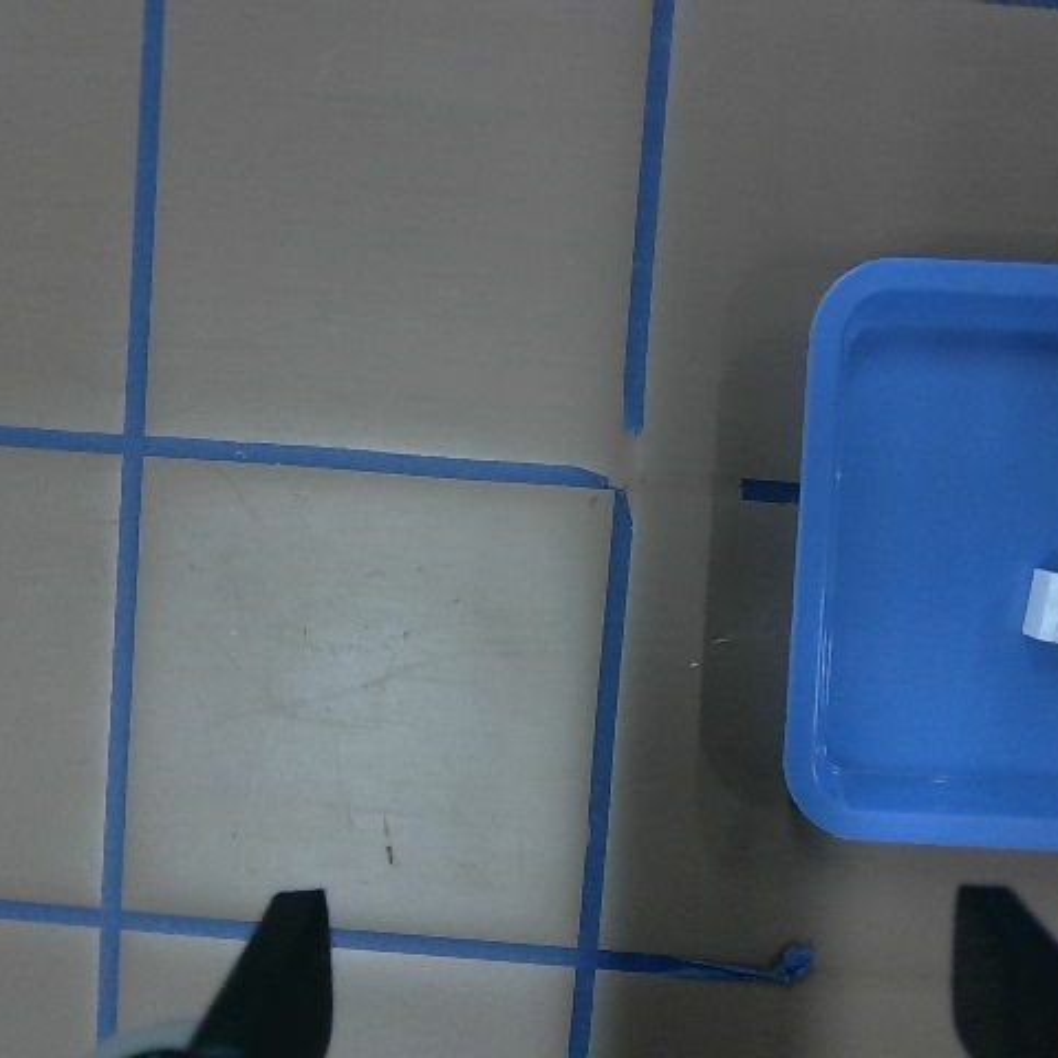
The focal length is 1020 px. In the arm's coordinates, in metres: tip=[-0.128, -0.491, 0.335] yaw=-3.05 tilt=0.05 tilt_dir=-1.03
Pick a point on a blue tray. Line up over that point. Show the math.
Blue tray: pixel (1015, 417)
Going straight down, the gripper lands at: (608, 606)
Offset right in the picture: about 0.195 m
Offset up in the picture: about 0.090 m
Picture right, in the arm's axes = (cos(yaw), sin(yaw)) = (cos(-3.05), sin(-3.05)) = (-0.996, -0.091)
Picture up, in the arm's axes = (-sin(yaw), cos(yaw)) = (0.091, -0.996)
Move = offset right * picture right + offset up * picture up = 0.195 * (-0.996, -0.091) + 0.090 * (0.091, -0.996) = (-0.186, -0.107) m
Goal = tip + move = (-0.128, -0.491) + (-0.186, -0.107) = (-0.314, -0.598) m
Distance to move = sqrt((-0.186)^2 + (-0.107)^2) = 0.215 m
Lined up before the move (within 0.02 m)? 0.215 >= 0.02, so no
